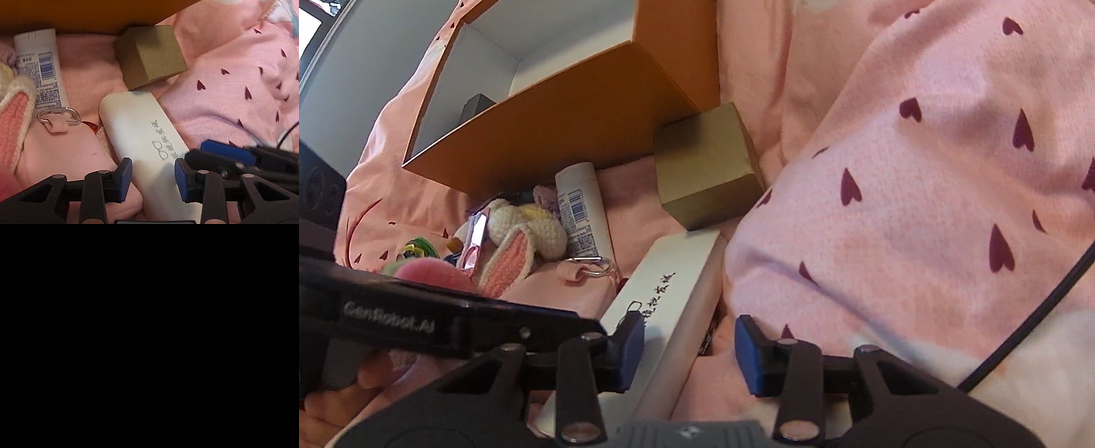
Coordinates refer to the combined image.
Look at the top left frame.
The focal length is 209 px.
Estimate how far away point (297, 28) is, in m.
0.293
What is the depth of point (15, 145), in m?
0.129
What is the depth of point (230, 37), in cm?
24.9
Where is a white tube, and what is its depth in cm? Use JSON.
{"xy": [41, 67], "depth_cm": 16.3}
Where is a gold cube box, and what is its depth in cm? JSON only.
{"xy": [151, 57], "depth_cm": 20.4}
